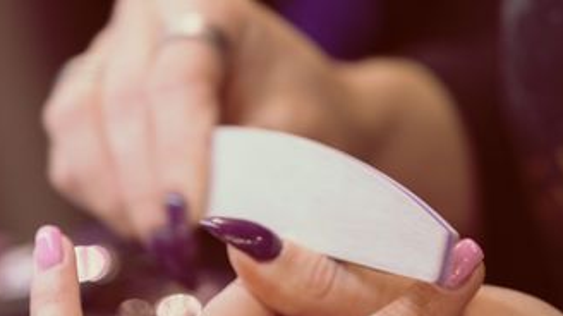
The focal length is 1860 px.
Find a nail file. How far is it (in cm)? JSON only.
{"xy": [326, 203], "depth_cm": 49.9}
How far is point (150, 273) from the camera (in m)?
0.658
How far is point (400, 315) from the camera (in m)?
0.492
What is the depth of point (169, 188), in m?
0.613
